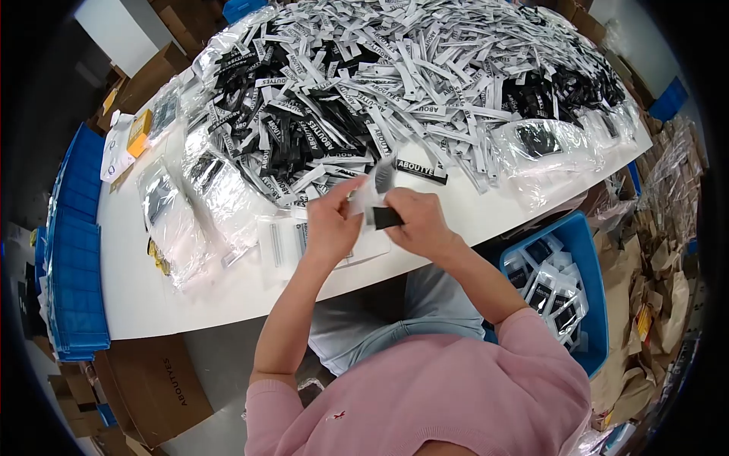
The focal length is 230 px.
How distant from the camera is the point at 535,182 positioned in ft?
1.34

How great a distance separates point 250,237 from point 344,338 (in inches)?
12.22

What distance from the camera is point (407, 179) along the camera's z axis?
469 mm

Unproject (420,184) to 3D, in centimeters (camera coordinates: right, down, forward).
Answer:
(12.3, -8.8, 46.6)

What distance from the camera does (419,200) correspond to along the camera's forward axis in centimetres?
26.4

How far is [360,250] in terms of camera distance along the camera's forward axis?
43.5 cm

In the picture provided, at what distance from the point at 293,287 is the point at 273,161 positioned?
0.30 m

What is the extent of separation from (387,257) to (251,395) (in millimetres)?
330

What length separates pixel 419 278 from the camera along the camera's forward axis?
54.9 centimetres

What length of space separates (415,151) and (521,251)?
0.51m

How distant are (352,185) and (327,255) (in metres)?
0.09

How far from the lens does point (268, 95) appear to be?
475 millimetres

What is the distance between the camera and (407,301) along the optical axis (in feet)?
1.90

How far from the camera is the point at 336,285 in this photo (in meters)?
0.41

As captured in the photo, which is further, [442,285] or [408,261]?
[442,285]

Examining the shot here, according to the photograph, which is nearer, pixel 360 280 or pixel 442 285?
pixel 360 280

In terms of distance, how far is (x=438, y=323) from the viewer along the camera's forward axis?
47.5 cm

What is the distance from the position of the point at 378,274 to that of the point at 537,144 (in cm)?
44.4

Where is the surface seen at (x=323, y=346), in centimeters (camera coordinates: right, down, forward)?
(-9.3, 29.7, 52.0)

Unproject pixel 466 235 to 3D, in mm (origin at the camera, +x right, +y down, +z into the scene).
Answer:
(214, 17, 435)
